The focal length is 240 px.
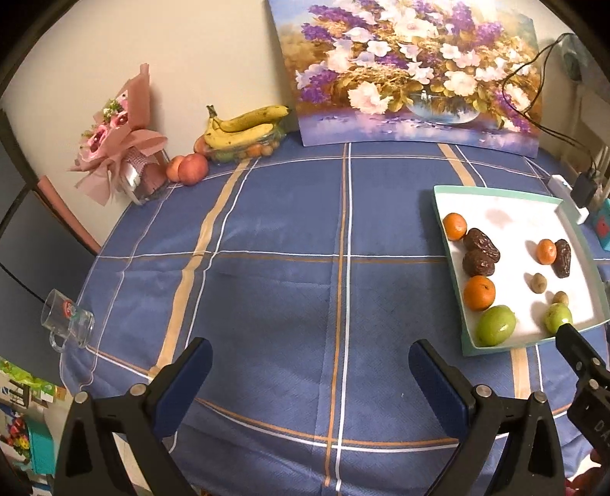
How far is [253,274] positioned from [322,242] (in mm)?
100

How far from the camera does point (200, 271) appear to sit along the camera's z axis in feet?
1.073

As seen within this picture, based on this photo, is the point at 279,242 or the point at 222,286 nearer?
the point at 222,286

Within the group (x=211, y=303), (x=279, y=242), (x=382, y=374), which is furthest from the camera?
(x=279, y=242)

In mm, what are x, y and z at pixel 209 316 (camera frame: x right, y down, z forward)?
(-123, 86, 277)

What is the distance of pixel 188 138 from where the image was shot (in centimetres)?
56.4

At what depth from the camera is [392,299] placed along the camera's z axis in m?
0.243

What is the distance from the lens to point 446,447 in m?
0.129

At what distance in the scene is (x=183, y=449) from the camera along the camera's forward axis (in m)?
0.167

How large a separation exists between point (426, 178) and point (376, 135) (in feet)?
0.535

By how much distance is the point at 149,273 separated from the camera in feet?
1.159

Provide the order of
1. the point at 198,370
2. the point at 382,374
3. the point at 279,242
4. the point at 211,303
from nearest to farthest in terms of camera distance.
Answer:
the point at 198,370 < the point at 382,374 < the point at 211,303 < the point at 279,242

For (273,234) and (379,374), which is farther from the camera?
(273,234)

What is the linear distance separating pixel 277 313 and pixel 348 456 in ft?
0.575

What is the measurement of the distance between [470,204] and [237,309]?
1.205 feet

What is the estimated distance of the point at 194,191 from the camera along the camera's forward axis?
1.582ft

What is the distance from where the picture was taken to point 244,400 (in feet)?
0.666

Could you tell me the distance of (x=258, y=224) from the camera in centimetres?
35.9

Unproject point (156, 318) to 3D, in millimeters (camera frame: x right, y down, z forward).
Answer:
(-224, 101, 291)

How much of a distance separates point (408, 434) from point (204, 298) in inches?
11.55

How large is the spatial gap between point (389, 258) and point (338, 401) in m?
0.173

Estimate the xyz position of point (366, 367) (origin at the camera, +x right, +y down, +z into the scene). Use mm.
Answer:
(61, 115, 204)

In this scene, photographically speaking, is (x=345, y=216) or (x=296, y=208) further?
(x=296, y=208)
